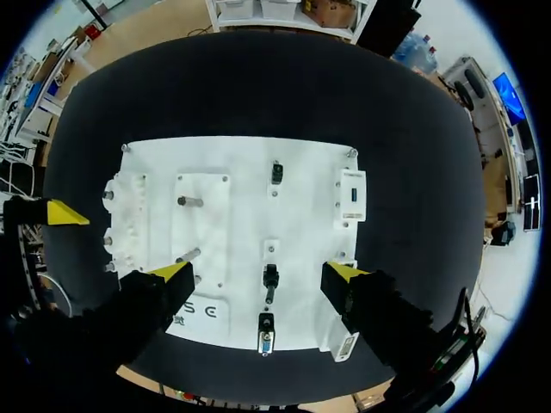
The short black plug near x=269, y=279 sits 14.0 centimetres from the camera.
Taking depth into account, the short black plug near x=269, y=279 and the metal pegs near x=189, y=255 are 7.2 centimetres apart.
Seen from the camera, the spot at pixel x=263, y=113 lies further off than the metal pegs near x=189, y=255 by about 4.4 centimetres.
From the viewpoint of this photo, the white socket block near x=351, y=197 is 15.8 centimetres away.
Measured point to point, the white socket block near x=351, y=197 and the spot at pixel x=355, y=266 are 6.9 centimetres apart.
A string stretched from the spot at pixel x=259, y=329 to the spot at pixel x=296, y=126 would measure 21.4 centimetres.
The spot at pixel x=318, y=164 sits 18.0 centimetres from the camera.
